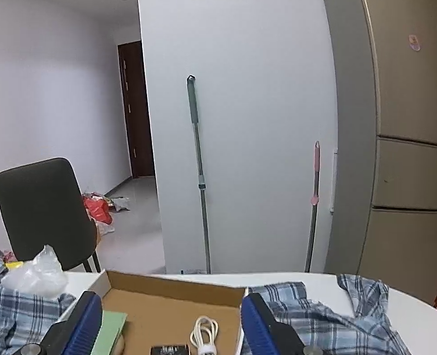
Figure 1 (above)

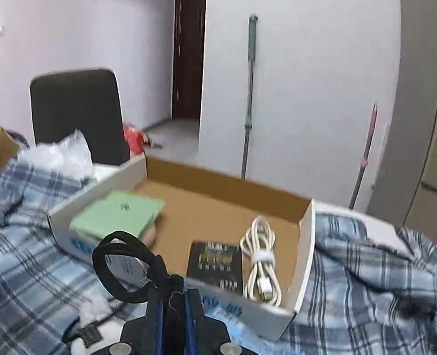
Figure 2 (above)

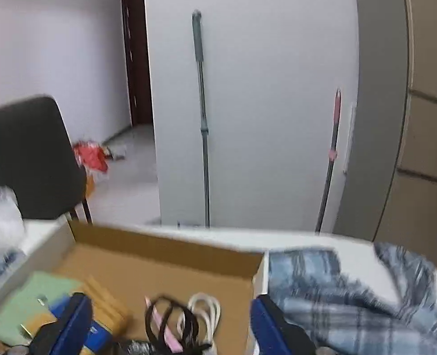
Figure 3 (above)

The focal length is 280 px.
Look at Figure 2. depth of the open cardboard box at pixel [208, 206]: 1 foot.
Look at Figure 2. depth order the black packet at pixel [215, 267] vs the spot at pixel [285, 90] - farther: The spot at pixel [285, 90].
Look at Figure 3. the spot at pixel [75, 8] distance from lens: 8 feet.
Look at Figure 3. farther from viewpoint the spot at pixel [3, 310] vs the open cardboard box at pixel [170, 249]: The open cardboard box at pixel [170, 249].
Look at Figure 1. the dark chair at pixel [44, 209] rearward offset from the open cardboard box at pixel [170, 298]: 2 feet.
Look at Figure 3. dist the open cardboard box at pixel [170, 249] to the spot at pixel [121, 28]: 13 feet.
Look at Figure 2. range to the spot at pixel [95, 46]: 7 feet.
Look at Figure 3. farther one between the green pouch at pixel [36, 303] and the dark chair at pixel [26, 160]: The dark chair.
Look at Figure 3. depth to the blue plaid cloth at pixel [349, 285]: 1 foot.
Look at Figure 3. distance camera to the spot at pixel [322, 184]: 4 feet.
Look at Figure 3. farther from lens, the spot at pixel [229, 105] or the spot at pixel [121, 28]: The spot at pixel [121, 28].
